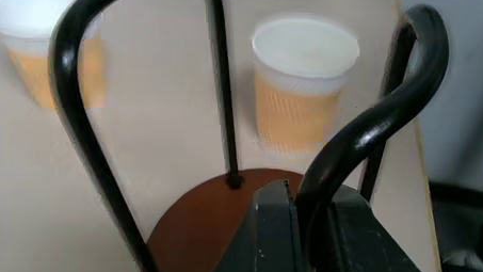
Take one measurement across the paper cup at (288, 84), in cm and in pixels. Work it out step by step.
Physical size ≈ 6.2 cm
Edges: (255, 84), (343, 84)
Size in pixels = 343 − 255 = 88 px
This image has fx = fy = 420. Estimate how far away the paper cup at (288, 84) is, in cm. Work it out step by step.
Distance from the camera = focal length × physical size ÷ size in pixels = 420 × 6.2 ÷ 88 = 29.6 cm
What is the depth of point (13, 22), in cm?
29.9
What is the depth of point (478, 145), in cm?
106.0
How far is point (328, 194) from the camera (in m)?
0.075
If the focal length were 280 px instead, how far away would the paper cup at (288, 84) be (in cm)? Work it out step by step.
Distance from the camera = focal length × physical size ÷ size in pixels = 280 × 6.2 ÷ 88 = 19.7 cm
